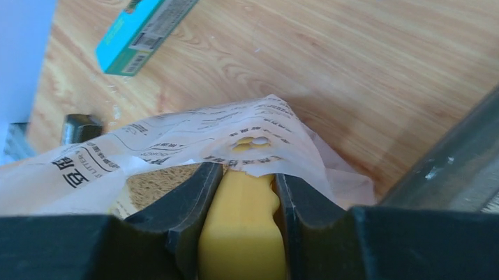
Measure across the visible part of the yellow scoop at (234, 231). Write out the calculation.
Real span ≈ 2.1 cm
Edges: (201, 231), (280, 231)
Apparent span = 280 - 201 = 79 px
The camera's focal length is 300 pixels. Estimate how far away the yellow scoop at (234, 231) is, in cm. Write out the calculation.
Distance = focal length × real span / apparent span = 300 × 2.1 / 79 = 8.0 cm
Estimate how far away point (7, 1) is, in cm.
51.8
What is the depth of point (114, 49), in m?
0.38
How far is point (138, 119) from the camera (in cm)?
43.9
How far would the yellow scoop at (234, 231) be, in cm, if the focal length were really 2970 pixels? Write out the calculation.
Distance = focal length × real span / apparent span = 2970 × 2.1 / 79 = 78.9 cm
